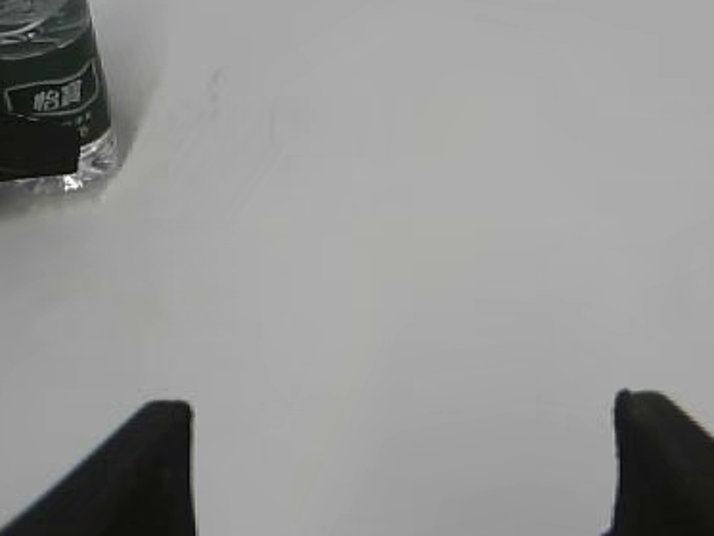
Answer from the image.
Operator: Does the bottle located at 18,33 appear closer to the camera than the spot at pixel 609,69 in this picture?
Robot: yep
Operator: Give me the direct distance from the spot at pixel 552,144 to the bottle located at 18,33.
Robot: 27.3 centimeters or so.
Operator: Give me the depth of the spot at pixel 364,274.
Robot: The depth is 44.6 centimeters.
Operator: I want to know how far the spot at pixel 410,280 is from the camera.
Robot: Close to 44.5 centimeters.
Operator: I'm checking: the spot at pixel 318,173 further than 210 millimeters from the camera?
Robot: yep
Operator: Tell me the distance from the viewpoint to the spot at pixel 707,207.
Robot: Around 48.9 centimeters.
